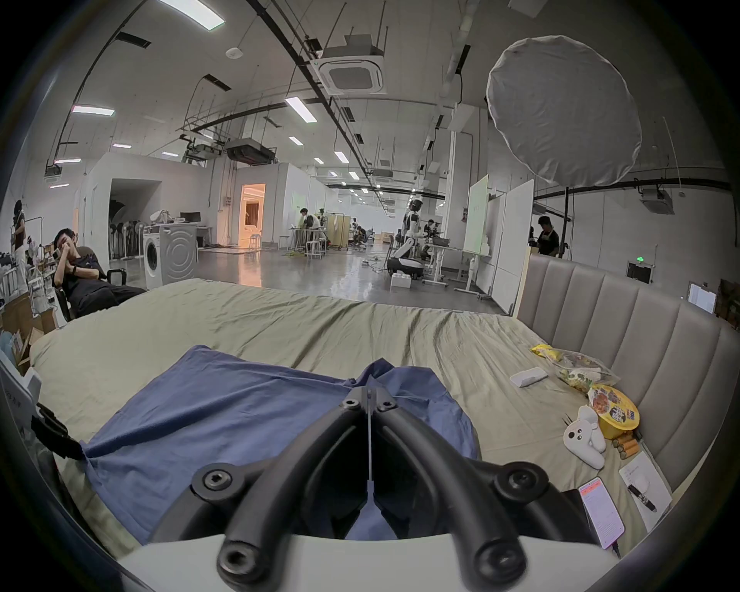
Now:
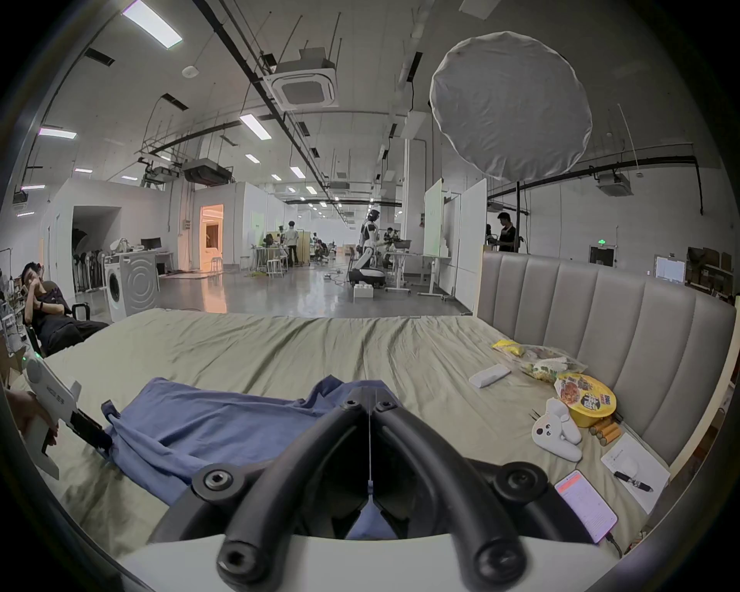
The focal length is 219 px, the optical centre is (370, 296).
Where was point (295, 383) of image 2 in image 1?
[344, 363]
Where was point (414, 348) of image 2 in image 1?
[458, 342]
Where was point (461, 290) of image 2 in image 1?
[498, 290]
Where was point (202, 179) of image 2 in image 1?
[244, 158]
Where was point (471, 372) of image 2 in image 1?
[512, 371]
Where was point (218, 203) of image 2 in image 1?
[260, 182]
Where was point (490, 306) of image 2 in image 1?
[532, 309]
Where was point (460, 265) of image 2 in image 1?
[500, 265]
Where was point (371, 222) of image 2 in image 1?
[414, 212]
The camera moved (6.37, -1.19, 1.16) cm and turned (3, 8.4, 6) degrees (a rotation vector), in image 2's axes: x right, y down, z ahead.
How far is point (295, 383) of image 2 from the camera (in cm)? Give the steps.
Match in image 1: (344, 363)
Lens distortion: too large to triangulate
Estimated depth ≈ 50.0 cm
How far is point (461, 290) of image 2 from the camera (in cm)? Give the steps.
Match in image 1: (498, 290)
Lens distortion: too large to triangulate
Estimated depth ≈ 314.1 cm
